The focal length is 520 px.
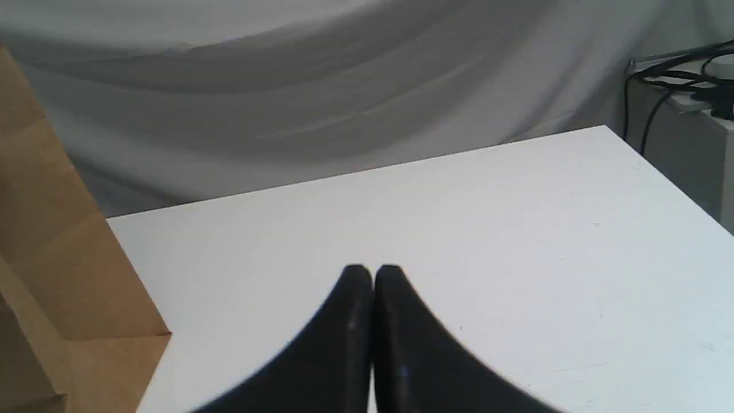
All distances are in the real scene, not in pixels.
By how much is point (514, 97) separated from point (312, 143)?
0.261 metres

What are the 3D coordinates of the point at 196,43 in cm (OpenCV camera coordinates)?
(-19.6, -14.8, 58.8)

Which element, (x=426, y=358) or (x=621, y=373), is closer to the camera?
(x=426, y=358)

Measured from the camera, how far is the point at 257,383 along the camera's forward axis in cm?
6.8

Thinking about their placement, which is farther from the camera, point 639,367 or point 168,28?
point 168,28

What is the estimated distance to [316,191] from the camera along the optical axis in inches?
24.77

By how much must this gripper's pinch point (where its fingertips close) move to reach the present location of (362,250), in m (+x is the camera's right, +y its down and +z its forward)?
(-0.009, 0.042, 0.379)

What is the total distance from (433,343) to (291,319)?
372 millimetres

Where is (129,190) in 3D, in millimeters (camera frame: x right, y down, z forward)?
(-310, 18, 672)

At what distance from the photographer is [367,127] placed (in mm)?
661

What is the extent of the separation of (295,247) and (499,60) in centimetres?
33.2

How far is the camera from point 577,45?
636 mm

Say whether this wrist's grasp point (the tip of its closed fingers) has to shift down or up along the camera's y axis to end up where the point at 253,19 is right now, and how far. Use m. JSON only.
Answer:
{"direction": "up", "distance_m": 0.203}

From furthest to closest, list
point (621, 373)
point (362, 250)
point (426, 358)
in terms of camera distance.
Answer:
point (362, 250) → point (621, 373) → point (426, 358)

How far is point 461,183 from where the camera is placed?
575 mm

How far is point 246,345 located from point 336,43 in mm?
346

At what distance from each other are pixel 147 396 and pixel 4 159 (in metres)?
0.200

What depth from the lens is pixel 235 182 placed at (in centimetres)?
68.2

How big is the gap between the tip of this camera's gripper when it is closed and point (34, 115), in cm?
27.9

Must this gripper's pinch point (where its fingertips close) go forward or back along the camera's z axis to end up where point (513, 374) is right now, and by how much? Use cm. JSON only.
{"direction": "forward", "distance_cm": 22.2}

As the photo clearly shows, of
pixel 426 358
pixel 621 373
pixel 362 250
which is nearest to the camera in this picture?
pixel 426 358

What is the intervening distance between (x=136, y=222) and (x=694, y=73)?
67.9 centimetres

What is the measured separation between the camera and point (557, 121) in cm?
68.7

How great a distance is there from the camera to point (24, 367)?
278 millimetres

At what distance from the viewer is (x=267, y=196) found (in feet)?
2.112

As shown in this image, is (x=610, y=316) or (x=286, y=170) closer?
(x=610, y=316)

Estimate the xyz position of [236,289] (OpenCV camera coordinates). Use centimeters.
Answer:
(-12.6, 10.5, 48.6)
